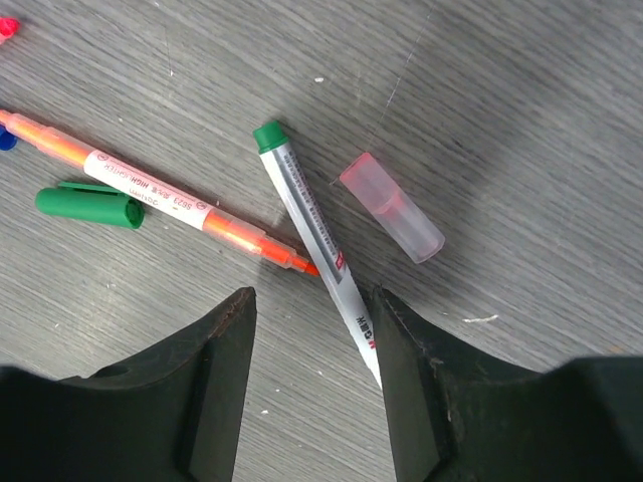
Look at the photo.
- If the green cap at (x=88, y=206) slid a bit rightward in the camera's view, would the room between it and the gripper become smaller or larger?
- smaller
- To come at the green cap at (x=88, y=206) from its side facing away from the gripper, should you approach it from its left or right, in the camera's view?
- left
